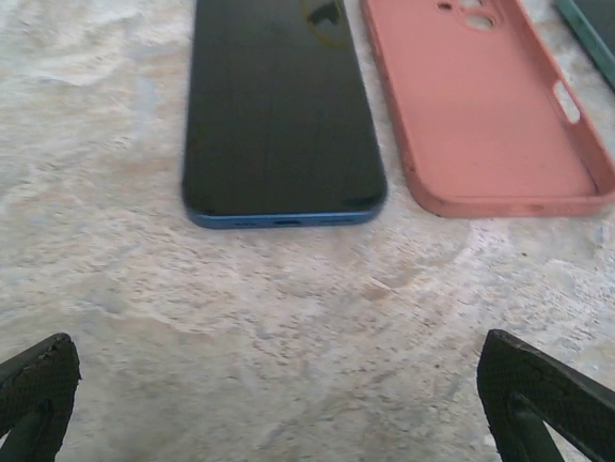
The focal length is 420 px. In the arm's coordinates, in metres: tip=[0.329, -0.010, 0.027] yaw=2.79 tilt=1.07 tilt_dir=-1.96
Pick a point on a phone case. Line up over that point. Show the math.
Phone case: pixel (498, 140)
Where the gripper would land: (273, 379)
Gap right in the picture ≈ 0.092 m
Gap up in the picture ≈ 0.090 m
Picture right, in the arm's axes = (cos(yaw), sin(yaw)) = (cos(2.79), sin(2.79)) = (-0.939, 0.344)
Picture up, in the arm's axes = (-sin(yaw), cos(yaw)) = (-0.344, -0.939)
Move = gap right × picture right + gap up × picture up = 0.092 × (-0.939, 0.344) + 0.090 × (-0.344, -0.939) = (-0.117, -0.053) m
Target = tip + move = (0.329, -0.010) + (-0.117, -0.053) = (0.212, -0.063) m
Length of the move = √((-0.117)² + (-0.053)²) = 0.128 m
Already lined up (within 0.02 m)? 0.128 ≥ 0.02, so no
